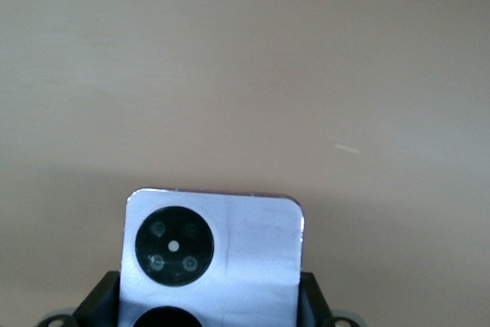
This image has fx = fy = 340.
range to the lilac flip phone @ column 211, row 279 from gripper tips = 0.023 meters
